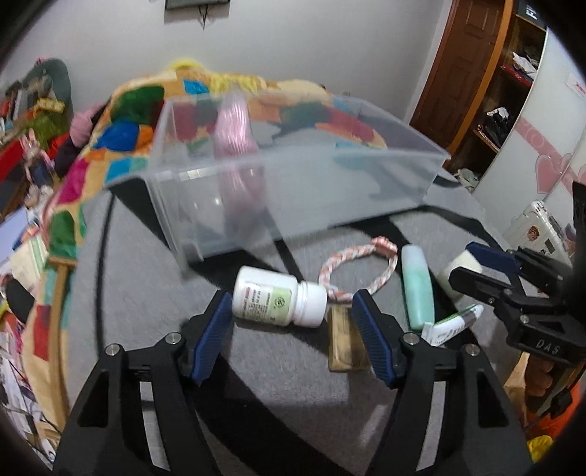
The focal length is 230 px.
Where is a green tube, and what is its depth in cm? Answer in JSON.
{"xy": [418, 287], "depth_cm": 14.3}
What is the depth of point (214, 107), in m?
0.201
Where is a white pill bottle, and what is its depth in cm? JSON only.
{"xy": [278, 301], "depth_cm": 11.1}
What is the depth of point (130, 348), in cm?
9.7
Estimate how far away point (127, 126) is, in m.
0.403
